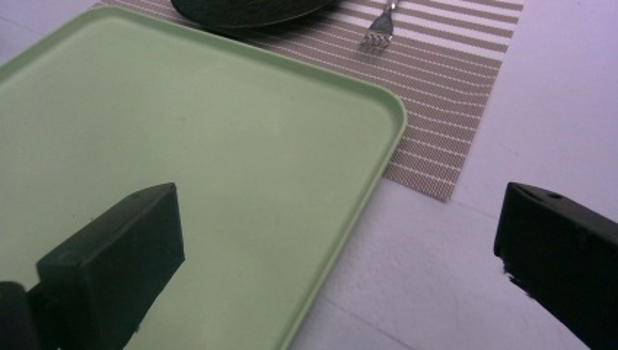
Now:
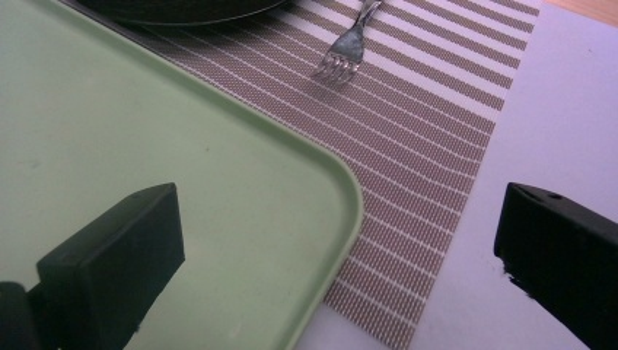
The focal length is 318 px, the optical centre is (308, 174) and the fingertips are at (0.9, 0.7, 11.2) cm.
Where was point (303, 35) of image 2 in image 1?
[347, 25]
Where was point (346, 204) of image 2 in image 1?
[395, 118]
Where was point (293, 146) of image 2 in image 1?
[351, 89]
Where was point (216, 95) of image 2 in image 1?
[294, 64]
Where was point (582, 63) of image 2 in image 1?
[572, 12]
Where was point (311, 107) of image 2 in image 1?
[359, 67]
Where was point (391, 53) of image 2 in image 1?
[414, 27]
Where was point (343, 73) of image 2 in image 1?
[380, 43]
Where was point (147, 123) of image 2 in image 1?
[248, 88]
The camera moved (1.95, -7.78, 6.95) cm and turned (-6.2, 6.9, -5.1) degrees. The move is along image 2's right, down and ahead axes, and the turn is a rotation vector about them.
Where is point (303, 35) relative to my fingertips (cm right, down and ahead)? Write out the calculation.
Same point in image 1: (347, 25)
Lens distortion: small
Corrected for the turn = (347, 25) rotated by (6.2, -6.9, 5.1) degrees = (325, -15)
Shift in y = -15 - 35 = -50 px
Pixels from centre = -15 - 174 = -189 px
Depth = (focal length * move down - pixels from centre * move ahead) / shift = (318 * (-7.78) - (-189) * 6.95) / (-50) = (-2474.04 - (-1313.55)) / (-50) = -1160.49 / (-50) = 23.2 cm
Right of the camera = (x - centre x) * depth / focal length = (303 - 308) * 23.2 / 318 = -0.4 cm
Down from the camera = (y - centre y) * depth / focal length = (35 - 174) * 23.2 / 318 = -10.1 cm
From the fingertips = (right, down, depth) - fingertips = (-0.4, -10.1, 23.2) - (0.9, 0.7, 11.2) = (-1.3, -10.8, 12.0) cm
If I closed now, would that point be between the fingertips? no
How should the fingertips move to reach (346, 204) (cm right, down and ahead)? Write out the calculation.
Same point in image 1: (395, 118)
Lens distortion: small
Corrected for the turn = (395, 118) rotated by (6.2, -6.9, 5.1) degrees = (363, 90)
Shift in y = 90 - 204 = -114 px
Pixels from centre = 90 - 174 = -84 px
Depth = (focal length * move down - pixels from centre * move ahead) / shift = (318 * (-7.78) - (-84) * 6.95) / (-114) = (-2474.04 - (-583.8)) / (-114) = -1890.24 / (-114) = 16.6 cm
Right of the camera = (x - centre x) * depth / focal length = (346 - 308) * 16.6 / 318 = 2.0 cm
Down from the camera = (y - centre y) * depth / focal length = (204 - 174) * 16.6 / 318 = 1.6 cm
From the fingertips = (right, down, depth) - fingertips = (2.0, 1.6, 16.6) - (0.9, 0.7, 11.2) = (1.1, 0.9, 5.4) cm
If I closed now, would that point be between the fingertips? no
